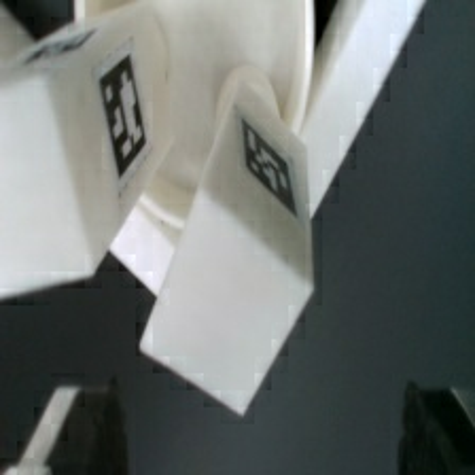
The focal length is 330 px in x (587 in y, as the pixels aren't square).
> How far should the jaws open to grab the tagged leg? Roughly is fine.
0.04 m.
> What's the camera's distance to the tagged leg? Roughly is fine.
0.09 m.
